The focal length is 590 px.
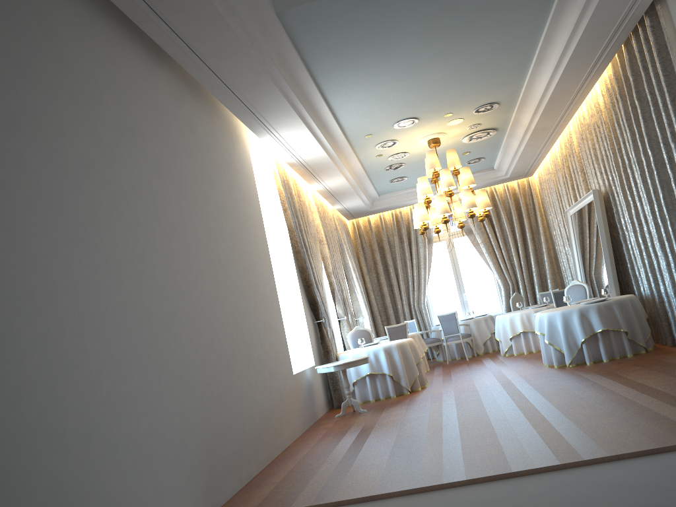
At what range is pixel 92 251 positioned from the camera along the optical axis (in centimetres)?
388

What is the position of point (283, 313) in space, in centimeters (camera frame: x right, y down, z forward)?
(-88, 98, 946)

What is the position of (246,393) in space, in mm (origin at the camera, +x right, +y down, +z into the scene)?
(-946, 1452, 6058)

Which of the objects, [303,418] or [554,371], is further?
[554,371]

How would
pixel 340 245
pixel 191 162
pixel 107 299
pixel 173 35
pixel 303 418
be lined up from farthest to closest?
1. pixel 340 245
2. pixel 303 418
3. pixel 191 162
4. pixel 173 35
5. pixel 107 299

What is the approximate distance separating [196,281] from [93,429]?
7.01 ft

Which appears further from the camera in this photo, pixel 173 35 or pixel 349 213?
pixel 349 213

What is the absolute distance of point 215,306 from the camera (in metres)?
5.77

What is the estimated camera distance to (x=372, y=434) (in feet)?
21.7

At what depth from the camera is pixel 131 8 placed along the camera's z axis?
15.3ft

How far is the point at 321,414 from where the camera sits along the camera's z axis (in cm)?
895

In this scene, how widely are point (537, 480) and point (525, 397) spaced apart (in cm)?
308

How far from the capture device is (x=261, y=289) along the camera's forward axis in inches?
291

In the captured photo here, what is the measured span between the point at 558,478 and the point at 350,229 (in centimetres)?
1241

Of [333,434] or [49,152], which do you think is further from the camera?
[333,434]

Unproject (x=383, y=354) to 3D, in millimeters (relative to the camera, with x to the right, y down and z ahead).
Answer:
(729, 1634, 9441)

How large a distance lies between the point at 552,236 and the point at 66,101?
13.0 m

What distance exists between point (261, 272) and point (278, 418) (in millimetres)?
1852

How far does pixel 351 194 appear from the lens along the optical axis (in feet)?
42.1

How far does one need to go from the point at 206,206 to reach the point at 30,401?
3.40 m

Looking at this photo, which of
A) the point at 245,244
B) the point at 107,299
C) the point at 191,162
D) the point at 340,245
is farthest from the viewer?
the point at 340,245

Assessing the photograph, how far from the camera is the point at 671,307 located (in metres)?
8.35

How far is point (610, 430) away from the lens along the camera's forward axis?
4.70 m
